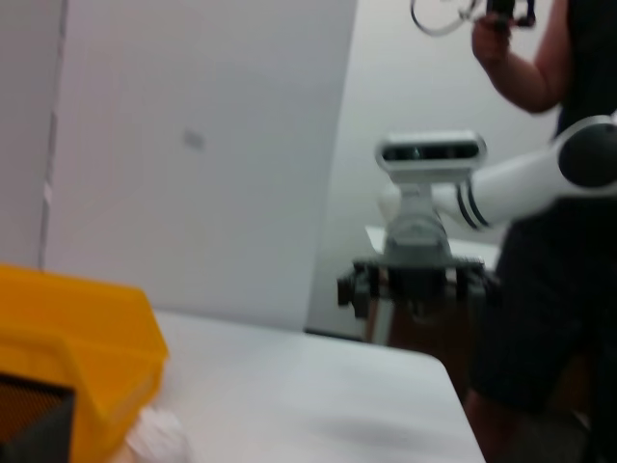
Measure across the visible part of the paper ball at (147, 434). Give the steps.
True size ~ 4.4 cm
Edges: (127, 434), (185, 434)
Apparent size = 185 - 127 = 58 px
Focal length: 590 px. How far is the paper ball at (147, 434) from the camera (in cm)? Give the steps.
Depth = focal length * true size / apparent size = 590 * 4.4 / 58 = 44.8 cm
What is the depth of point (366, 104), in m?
2.707
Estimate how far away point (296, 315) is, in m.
0.888
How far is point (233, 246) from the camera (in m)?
0.869
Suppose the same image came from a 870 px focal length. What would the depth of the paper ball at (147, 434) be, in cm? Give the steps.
Depth = focal length * true size / apparent size = 870 * 4.4 / 58 = 66.0 cm
